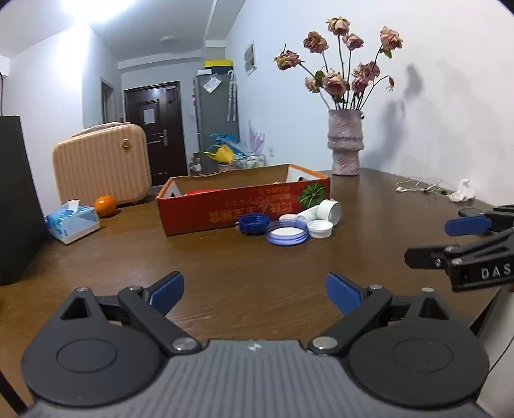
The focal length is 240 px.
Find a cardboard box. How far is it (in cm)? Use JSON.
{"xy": [273, 190], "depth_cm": 43.2}
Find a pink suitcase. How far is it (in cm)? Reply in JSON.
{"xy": [102, 160], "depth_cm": 57.0}
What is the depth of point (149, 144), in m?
4.430
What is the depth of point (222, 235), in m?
0.405
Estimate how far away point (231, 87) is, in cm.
298.4
